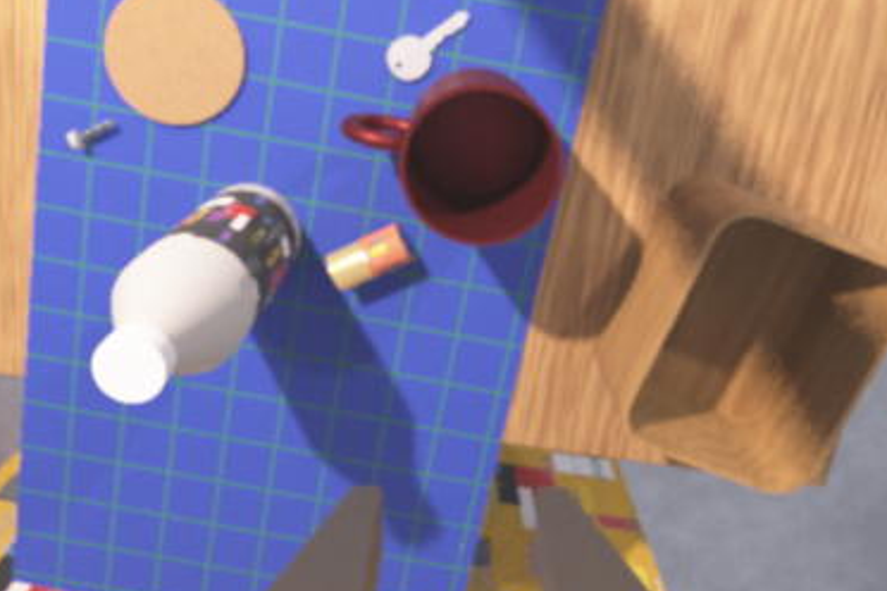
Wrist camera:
### Which way, and how far, should the hand shift sideways to be centered on the bottle? A rough figure will do.
Laterally, the bottle lies away from the gripper tips by 12 centimetres to the left.

### What's the camera depth reading for the coaster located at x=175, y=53? A rough figure will do.
The camera sees the coaster at a depth of 47 centimetres.

### Determine the left-right offset of the coaster from the fingertips. A rough figure will do.
The side-to-side move that centers the gripper on the coaster is 18 centimetres to the left.

